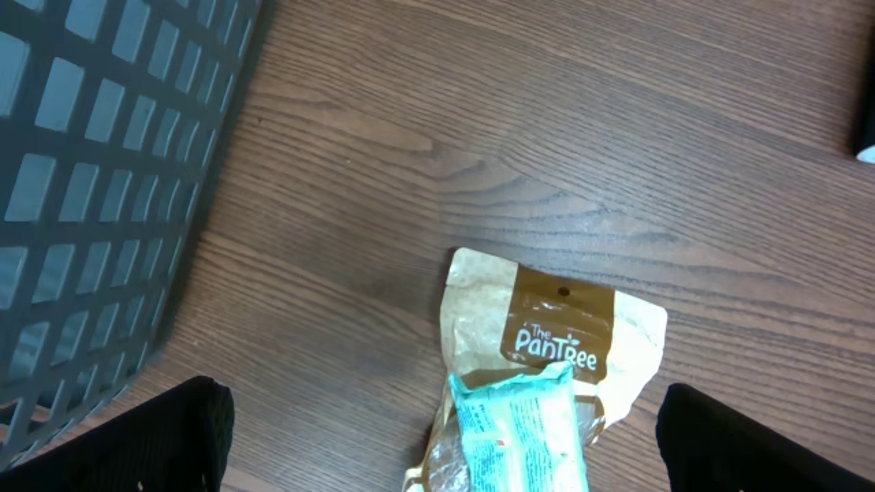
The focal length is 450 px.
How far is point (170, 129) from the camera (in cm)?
22.6
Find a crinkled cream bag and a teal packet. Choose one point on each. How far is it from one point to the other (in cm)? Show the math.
Crinkled cream bag: pixel (527, 319), depth ≈ 28.3 cm
Teal packet: pixel (517, 417), depth ≈ 26.6 cm
Offset in the image plane ≈ 5.7 cm
Depth offset = 28.3 - 26.6 = 1.7 cm
Total distance = sqrt(offset in the image plane^2 + depth offset^2) = sqrt(5.7^2 + 1.7^2) = 5.9 cm
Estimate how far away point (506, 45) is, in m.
0.316
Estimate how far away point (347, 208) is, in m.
0.323
